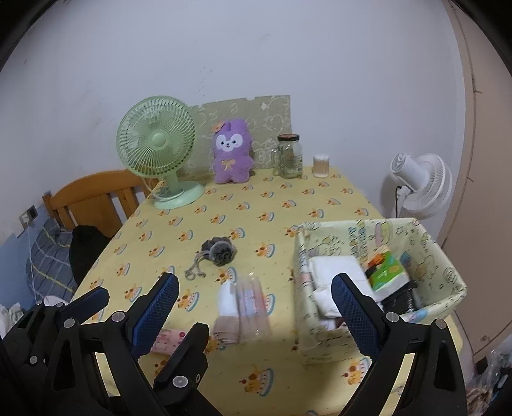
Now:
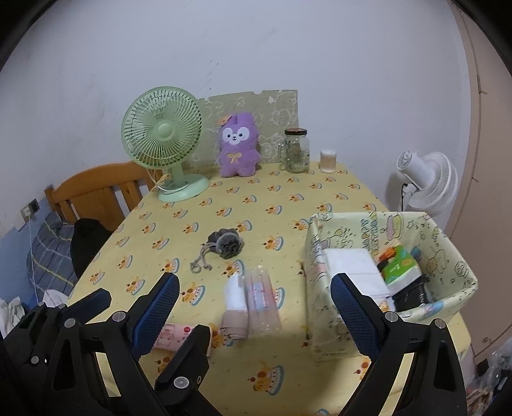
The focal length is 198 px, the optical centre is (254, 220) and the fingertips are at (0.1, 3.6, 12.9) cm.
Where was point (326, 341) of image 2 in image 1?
[309, 347]
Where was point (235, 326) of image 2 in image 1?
[227, 331]
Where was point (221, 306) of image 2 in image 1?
[214, 313]
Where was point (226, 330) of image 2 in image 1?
[218, 334]
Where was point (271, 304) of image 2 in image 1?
[261, 310]
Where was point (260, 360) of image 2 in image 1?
[251, 363]
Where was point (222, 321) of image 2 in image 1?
[215, 326]
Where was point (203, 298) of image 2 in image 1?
[197, 304]
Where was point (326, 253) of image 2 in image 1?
[314, 261]
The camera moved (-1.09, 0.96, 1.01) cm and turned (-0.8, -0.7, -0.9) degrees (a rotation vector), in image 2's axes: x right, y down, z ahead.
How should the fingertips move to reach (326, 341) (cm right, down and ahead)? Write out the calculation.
Same point in image 1: (309, 347)
Lens distortion: too large to triangulate
Depth: about 12.9 cm
Right of the camera: about 5.8 cm
Down from the camera: about 9.7 cm
From the fingertips = (right, down, depth) - fingertips = (5.8, 9.7, 12.9) - (0.1, 3.6, 12.9) = (5.7, 6.1, 0.0) cm
Between the fingers? no
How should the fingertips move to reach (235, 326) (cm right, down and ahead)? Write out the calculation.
Same point in image 1: (227, 331)
Lens distortion: too large to triangulate
Depth: about 20.4 cm
Right of the camera: about -2.2 cm
Down from the camera: about 12.3 cm
From the fingertips = (right, down, depth) - fingertips = (-2.2, 12.3, 20.4) - (0.1, 3.6, 12.9) = (-2.3, 8.7, 7.5) cm
Between the fingers? no
